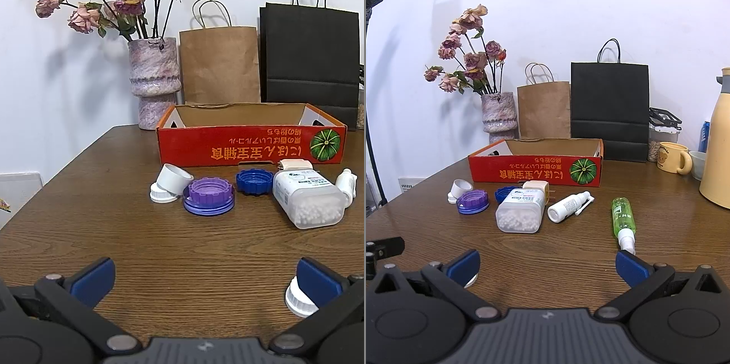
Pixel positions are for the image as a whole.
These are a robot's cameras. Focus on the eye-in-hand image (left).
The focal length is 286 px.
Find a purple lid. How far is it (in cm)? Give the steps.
Location: (208, 196)
Opposite edges: (183, 196), (234, 196)
Apparent size = 234 - 183 = 51 px
Physical size ≈ 6.4 cm
Depth = focal length · physical size / apparent size = 286 · 6.4 / 51 = 35.9 cm
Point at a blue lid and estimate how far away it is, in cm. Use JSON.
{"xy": [254, 181], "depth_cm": 39.3}
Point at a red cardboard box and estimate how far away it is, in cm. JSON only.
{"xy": [250, 152], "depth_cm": 46.8}
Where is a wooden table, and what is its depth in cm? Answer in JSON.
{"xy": [93, 225], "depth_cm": 33.2}
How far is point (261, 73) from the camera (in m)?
0.699
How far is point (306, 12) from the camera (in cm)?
57.2
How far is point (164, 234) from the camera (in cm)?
31.1
